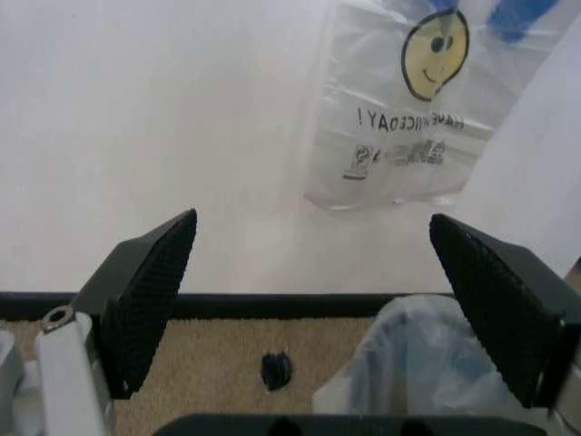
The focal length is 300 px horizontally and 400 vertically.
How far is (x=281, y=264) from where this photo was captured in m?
0.537

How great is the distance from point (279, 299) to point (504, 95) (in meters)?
0.444

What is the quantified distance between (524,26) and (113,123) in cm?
53.3

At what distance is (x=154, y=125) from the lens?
1.261 feet

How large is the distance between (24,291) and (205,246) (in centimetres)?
30.8

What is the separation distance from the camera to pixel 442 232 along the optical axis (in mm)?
113

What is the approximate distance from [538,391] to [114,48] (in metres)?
0.412

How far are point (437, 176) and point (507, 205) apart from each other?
172mm

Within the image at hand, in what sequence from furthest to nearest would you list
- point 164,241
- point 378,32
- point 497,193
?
point 497,193
point 378,32
point 164,241

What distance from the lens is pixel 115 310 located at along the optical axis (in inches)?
2.90

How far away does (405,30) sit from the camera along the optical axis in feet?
1.108

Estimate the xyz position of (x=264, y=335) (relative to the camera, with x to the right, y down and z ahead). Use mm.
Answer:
(-44, 169, 574)

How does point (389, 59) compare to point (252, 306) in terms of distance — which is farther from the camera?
point (252, 306)

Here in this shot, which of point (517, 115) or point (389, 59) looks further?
point (517, 115)

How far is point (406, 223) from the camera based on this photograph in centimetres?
53.0

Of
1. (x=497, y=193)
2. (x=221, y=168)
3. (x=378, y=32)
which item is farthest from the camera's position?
(x=497, y=193)

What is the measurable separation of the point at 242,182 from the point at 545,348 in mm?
399

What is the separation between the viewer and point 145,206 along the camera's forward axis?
0.442 metres

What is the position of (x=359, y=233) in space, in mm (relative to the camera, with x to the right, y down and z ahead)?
(130, 19, 526)

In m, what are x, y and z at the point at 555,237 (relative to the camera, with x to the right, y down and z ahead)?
(0.558, 0.027, 0.607)

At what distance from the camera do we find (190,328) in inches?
21.92

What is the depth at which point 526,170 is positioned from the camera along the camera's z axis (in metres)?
0.508

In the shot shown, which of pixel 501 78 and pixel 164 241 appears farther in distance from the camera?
pixel 501 78
